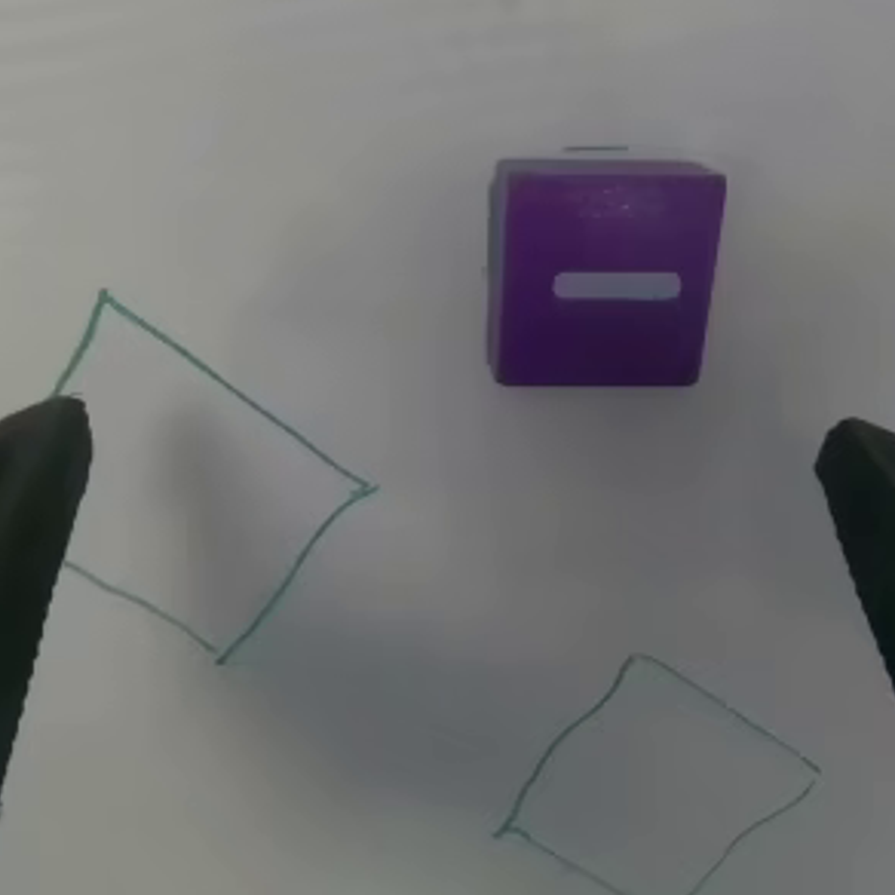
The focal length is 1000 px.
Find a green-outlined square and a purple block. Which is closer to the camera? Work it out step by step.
Green-outlined square: pixel (222, 648), depth: about 17.9 cm
Purple block: pixel (605, 225), depth: about 13.3 cm
Compare the depths: 13.3 < 17.9
Answer: purple block
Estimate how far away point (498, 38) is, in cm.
13.7
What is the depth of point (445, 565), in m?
0.173
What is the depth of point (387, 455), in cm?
16.4
